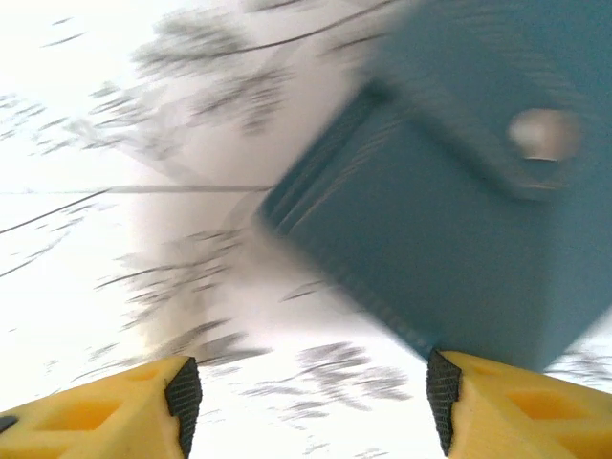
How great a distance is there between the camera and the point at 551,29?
0.290ft

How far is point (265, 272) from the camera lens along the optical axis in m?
0.10

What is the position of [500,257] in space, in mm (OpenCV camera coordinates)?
(50, 7, 96)

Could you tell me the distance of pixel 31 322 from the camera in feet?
0.32

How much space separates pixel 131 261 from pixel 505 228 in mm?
96

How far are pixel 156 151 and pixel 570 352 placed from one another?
0.402 ft

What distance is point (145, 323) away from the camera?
9.8 cm

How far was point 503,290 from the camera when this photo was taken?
0.320ft

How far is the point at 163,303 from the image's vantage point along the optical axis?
0.10 metres

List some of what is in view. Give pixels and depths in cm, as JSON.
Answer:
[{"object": "card holder", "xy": [460, 220], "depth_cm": 9.4}]

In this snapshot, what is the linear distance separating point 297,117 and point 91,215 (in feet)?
0.19

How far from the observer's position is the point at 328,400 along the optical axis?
103 mm

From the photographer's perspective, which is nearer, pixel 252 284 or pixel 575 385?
pixel 575 385

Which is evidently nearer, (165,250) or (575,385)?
(575,385)

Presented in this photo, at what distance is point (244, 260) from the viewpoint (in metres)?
0.10

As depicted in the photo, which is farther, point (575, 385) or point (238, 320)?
point (238, 320)

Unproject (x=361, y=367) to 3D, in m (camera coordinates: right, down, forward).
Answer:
(0.015, 0.038, 0.102)

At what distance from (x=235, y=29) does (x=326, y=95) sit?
0.03 meters
